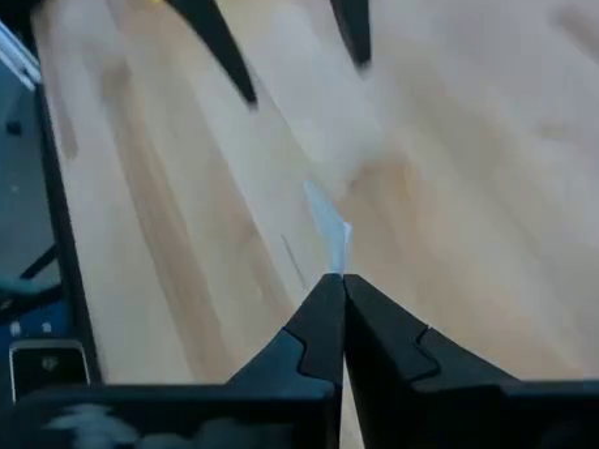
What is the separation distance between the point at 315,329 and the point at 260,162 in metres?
0.190

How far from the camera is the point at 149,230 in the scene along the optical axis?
0.934 ft

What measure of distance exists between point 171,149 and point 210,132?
3.4 cm

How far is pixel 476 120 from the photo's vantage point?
19.7 cm

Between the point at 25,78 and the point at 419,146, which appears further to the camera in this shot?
the point at 25,78

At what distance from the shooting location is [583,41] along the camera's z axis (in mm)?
183

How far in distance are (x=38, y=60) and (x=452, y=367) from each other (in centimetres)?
51.1

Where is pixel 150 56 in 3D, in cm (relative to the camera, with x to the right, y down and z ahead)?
(-11.8, -13.3, 34.1)

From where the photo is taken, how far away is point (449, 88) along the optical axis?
0.208 meters

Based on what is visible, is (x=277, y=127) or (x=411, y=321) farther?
(x=277, y=127)

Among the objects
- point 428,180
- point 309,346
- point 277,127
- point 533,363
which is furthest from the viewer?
point 277,127

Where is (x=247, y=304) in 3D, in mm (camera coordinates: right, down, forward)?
(-28, 43, 231)

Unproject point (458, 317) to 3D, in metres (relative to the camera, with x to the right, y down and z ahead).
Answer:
(0.067, 0.039, 0.177)

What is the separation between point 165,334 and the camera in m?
0.254

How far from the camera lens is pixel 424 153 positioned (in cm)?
20.5

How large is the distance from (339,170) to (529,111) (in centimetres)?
9.2

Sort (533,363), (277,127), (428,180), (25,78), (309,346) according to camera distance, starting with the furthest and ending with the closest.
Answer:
1. (25,78)
2. (277,127)
3. (428,180)
4. (533,363)
5. (309,346)

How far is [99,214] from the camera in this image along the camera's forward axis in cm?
31.6

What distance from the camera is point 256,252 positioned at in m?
0.238

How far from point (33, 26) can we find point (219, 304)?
0.421 m

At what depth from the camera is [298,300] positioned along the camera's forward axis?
216 millimetres

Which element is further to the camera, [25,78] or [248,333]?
[25,78]

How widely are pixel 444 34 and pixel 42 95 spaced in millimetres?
373
